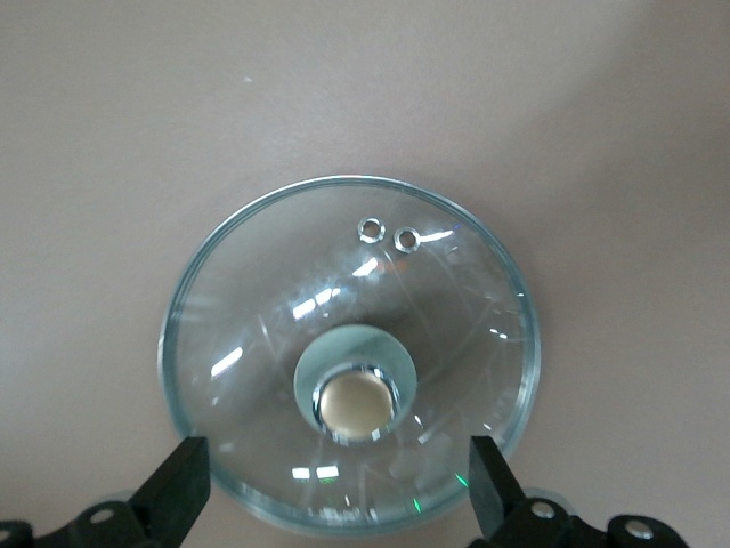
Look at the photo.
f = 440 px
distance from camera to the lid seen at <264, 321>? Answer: 275mm
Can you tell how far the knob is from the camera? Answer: 233mm
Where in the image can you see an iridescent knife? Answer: Iridescent knife not visible
